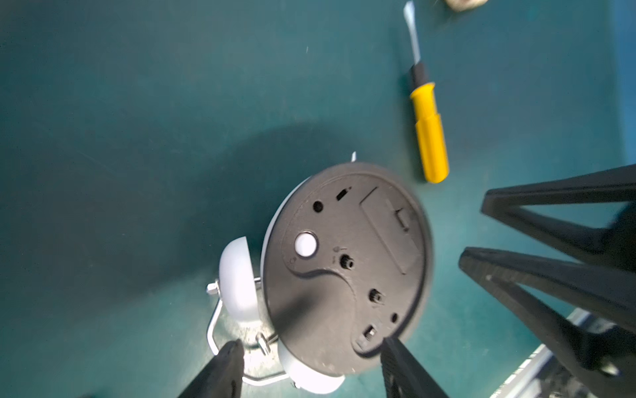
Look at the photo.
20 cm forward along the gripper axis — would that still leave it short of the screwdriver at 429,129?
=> No
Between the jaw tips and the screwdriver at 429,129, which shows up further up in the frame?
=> The screwdriver at 429,129 is further up in the frame.
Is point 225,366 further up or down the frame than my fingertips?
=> In the frame, point 225,366 appears further down.
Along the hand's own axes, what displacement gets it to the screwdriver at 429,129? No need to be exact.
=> Go 0.10 m to the right, 0.06 m up and 0.15 m forward.
